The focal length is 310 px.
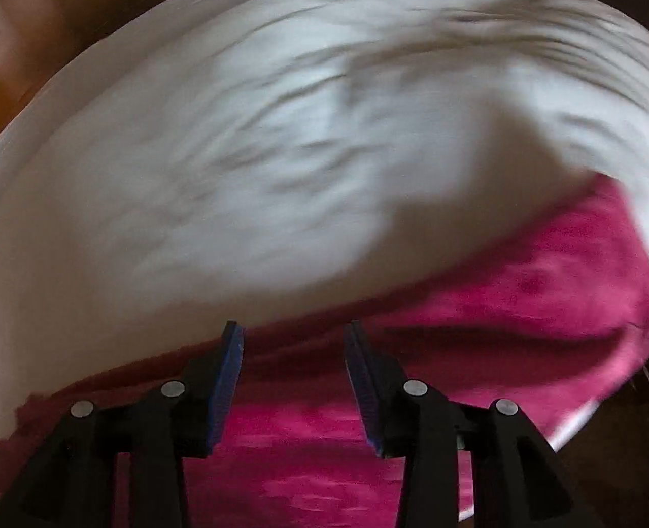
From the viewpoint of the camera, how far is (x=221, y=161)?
306 millimetres

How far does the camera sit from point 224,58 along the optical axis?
33.4 centimetres

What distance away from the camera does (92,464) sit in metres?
0.044

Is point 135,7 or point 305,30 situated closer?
point 305,30

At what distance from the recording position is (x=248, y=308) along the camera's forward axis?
0.888ft

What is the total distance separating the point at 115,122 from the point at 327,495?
1.697ft

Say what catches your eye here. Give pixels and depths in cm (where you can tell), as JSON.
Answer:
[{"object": "pants", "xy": [472, 341], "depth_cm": 23.5}, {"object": "pink cloth", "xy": [599, 283]}, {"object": "white sheet", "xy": [269, 148], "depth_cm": 30.1}]

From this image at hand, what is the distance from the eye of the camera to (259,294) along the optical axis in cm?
27.0

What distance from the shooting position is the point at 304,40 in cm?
32.3

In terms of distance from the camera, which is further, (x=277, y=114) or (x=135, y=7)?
(x=135, y=7)

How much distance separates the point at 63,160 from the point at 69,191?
7.2 cm

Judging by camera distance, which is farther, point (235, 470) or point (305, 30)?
point (305, 30)

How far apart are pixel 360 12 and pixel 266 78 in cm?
18.4

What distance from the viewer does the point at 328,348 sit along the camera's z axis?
25.6cm

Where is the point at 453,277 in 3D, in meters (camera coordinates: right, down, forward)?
(0.113, 0.012, 0.257)

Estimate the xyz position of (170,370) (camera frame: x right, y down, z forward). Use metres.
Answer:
(-0.150, 0.107, 0.270)

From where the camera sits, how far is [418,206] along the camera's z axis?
0.892 ft

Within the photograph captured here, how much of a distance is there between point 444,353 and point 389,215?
128mm
